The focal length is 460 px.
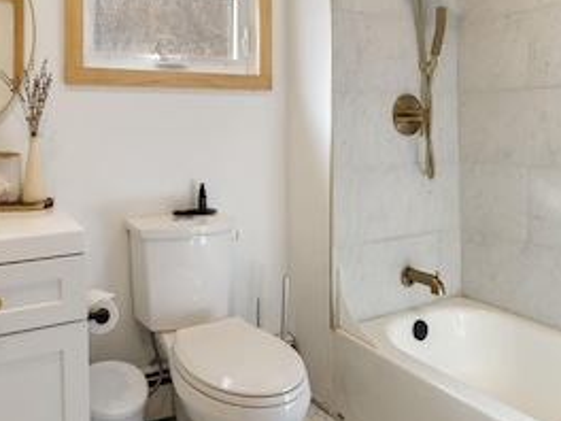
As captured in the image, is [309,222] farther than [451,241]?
No

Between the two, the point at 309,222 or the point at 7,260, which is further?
the point at 309,222

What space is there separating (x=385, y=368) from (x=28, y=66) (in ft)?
5.22

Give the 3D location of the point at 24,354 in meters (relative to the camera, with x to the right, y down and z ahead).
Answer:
(-0.61, 0.34, 1.05)

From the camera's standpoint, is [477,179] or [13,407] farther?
[477,179]

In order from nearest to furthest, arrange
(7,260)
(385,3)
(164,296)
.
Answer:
(7,260), (164,296), (385,3)

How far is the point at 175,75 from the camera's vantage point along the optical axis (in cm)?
167

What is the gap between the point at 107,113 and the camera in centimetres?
155

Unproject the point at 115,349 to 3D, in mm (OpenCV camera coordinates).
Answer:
(-615, 491, 1694)

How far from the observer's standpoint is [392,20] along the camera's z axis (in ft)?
6.57

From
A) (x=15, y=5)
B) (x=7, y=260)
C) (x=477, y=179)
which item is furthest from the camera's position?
(x=477, y=179)

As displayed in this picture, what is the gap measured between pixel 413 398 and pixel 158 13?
1577 mm

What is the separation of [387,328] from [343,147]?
28.9 inches

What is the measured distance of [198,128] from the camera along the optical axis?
1795mm

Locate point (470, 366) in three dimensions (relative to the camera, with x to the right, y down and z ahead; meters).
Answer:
(0.71, 0.59, 2.34)

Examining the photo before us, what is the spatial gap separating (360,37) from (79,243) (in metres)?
1.39

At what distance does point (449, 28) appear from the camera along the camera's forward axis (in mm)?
2246

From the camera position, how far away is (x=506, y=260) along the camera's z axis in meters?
2.31

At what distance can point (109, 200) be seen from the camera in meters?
1.61

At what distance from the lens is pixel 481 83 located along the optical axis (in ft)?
7.34

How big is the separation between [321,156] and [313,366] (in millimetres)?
858

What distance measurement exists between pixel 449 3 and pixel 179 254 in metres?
1.65

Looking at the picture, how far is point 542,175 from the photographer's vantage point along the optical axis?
2143 mm
